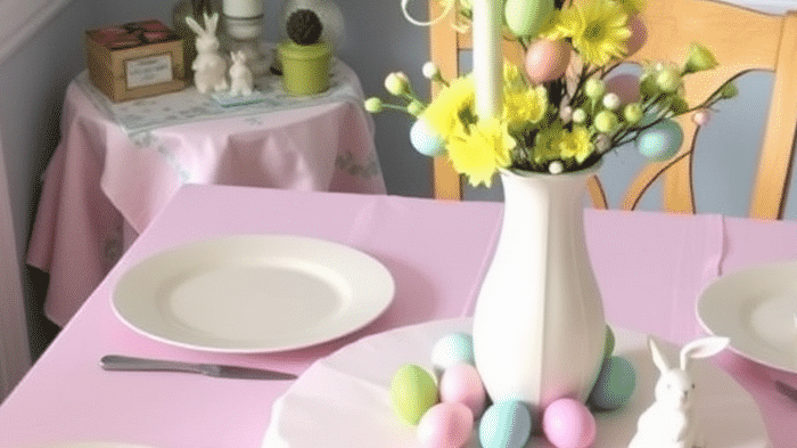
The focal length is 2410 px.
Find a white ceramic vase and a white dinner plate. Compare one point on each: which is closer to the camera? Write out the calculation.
White ceramic vase: at (540, 295), depth ≈ 187.2 cm
White dinner plate: at (789, 350), depth ≈ 219.2 cm
Comparison: 187.2 < 219.2
Closer to the camera: white ceramic vase
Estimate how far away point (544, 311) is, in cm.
187.5
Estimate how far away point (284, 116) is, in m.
3.226
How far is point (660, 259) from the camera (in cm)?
240.5
